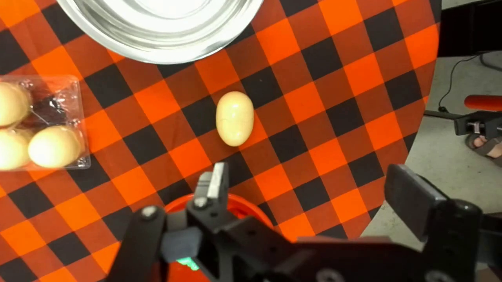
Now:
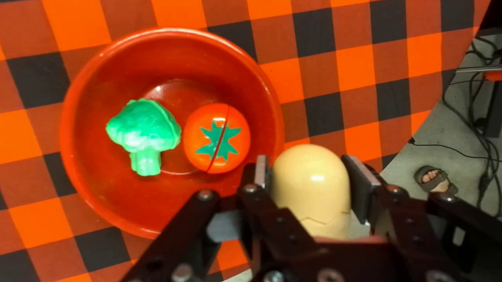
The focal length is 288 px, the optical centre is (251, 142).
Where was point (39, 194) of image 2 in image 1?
out of view
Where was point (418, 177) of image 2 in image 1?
[469, 141]
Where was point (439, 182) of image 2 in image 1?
[493, 144]
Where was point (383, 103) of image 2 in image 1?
[357, 175]
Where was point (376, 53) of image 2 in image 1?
[341, 143]
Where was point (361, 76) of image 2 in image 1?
[333, 162]
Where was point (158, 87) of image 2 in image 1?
hidden
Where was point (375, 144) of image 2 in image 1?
[359, 204]
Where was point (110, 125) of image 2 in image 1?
hidden
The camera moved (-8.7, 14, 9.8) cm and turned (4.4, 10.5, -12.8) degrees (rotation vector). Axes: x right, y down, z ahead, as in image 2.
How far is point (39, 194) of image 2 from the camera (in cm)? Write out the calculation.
Match in image 1: out of view, so can't triangulate
Depth ≈ 25.6 cm
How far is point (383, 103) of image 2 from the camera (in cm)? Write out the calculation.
Match in image 1: (357, 175)
Lens distortion: small
Corrected for the turn = (357, 175) rotated by (-4.4, -10.5, 12.8) degrees = (290, 212)
Parallax in y = 212 − 103 = 109 px
Pixels from centre = 212 − 142 = 70 px
Depth = (focal length × move down − pixels from centre × move ahead) ÷ parallax = (288 × 14 − 70 × 9.8) ÷ 109 = (4032 − 686) ÷ 109 = 3346 ÷ 109 = 30.7 cm
